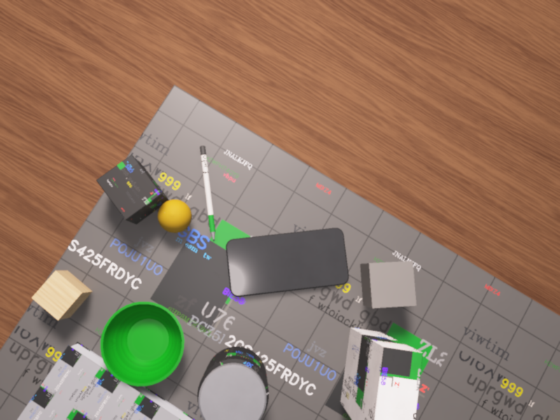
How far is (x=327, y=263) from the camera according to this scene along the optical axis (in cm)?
68.9

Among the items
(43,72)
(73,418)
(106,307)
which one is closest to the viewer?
(73,418)

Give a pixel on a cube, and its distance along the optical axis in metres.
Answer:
[61, 295], 0.635 metres

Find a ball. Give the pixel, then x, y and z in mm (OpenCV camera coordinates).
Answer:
[174,215], at (-130, 7, 652)

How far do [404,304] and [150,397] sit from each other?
33.2cm

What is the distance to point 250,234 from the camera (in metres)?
0.696

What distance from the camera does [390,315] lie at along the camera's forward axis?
69.4cm

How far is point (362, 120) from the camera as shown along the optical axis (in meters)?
1.600

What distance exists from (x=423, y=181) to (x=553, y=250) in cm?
44.0

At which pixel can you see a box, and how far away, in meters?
(380, 377), 0.510 meters

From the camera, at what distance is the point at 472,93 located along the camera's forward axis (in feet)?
5.340

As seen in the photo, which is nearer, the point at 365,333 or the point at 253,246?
the point at 365,333

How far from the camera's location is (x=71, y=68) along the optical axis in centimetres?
157.2

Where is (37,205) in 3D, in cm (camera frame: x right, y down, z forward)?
(-70.0, -1.3, 152.2)

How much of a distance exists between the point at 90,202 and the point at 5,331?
1.398ft

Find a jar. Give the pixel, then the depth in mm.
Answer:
[234, 386], 555 mm

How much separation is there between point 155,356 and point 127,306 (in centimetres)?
7.9

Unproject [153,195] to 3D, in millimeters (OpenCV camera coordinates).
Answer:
(-152, -17, 636)

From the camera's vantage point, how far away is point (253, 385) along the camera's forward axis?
55.7 centimetres

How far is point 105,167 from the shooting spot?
1544 millimetres
